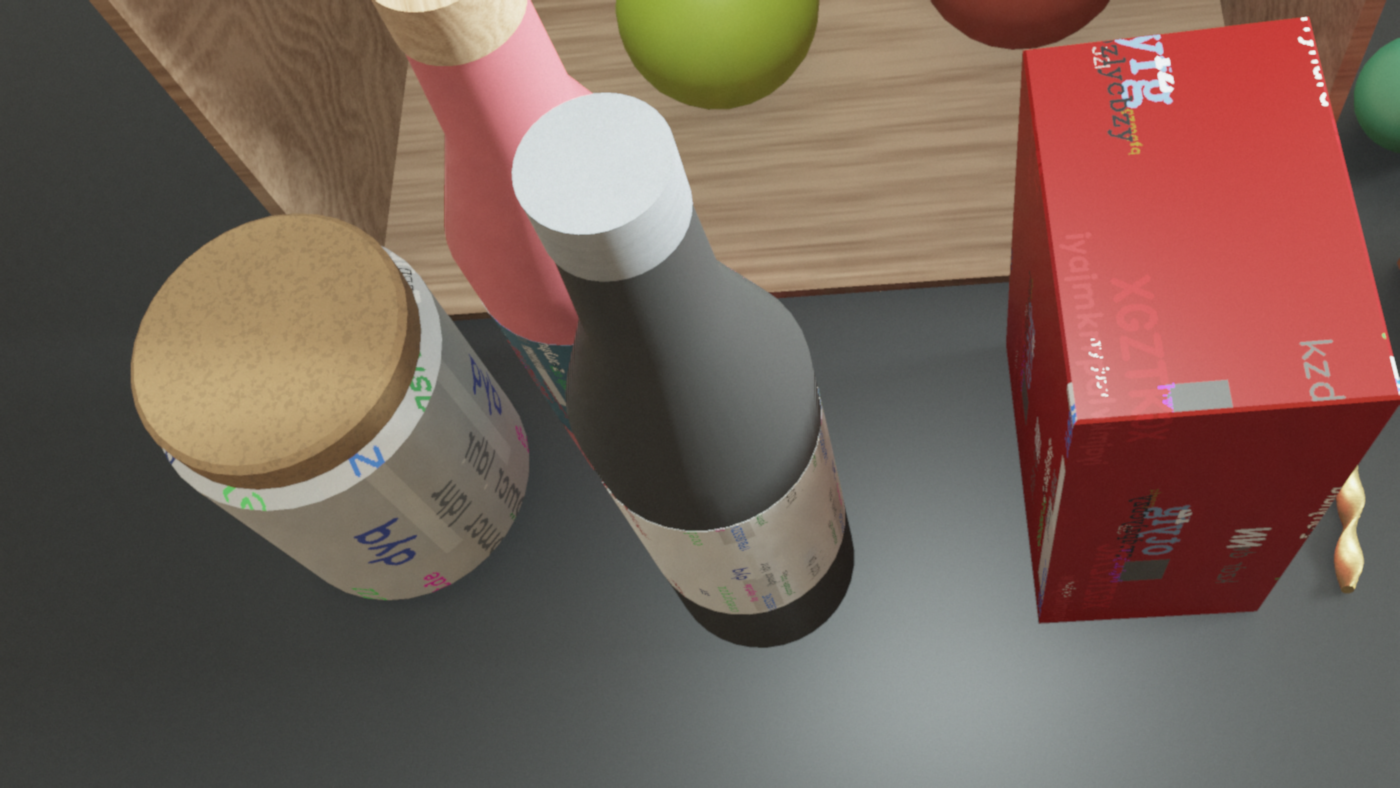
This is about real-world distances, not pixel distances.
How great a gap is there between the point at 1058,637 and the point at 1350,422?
15.6 centimetres

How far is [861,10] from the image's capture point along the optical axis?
0.534m

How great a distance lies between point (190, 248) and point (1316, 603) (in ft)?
1.402

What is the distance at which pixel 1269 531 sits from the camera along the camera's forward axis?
1.154 feet

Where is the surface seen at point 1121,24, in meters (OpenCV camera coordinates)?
(0.156, -0.136, 0.510)

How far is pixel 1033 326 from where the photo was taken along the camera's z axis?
361 mm

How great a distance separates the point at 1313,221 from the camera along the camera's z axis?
0.975 ft

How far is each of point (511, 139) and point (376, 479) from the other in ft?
0.405

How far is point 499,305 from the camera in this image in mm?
356

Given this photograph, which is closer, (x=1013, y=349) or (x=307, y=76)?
(x=1013, y=349)

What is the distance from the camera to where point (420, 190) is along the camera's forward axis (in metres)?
0.535

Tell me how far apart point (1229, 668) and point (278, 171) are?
13.08 inches

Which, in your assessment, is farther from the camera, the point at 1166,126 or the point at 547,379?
the point at 547,379

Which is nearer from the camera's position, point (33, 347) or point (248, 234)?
point (248, 234)

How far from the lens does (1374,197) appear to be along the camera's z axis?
0.470 meters

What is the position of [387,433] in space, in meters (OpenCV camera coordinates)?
(-0.087, 0.011, 0.385)

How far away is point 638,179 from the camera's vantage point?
9.62 inches
